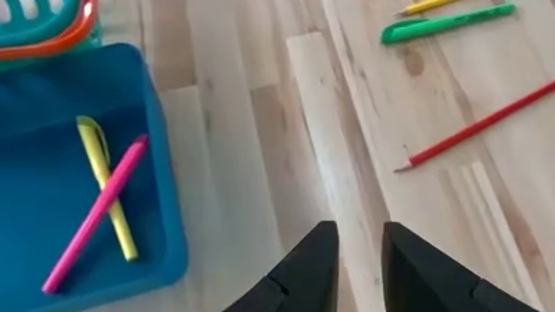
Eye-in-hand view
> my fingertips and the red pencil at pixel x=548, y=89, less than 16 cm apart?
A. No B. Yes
A. No
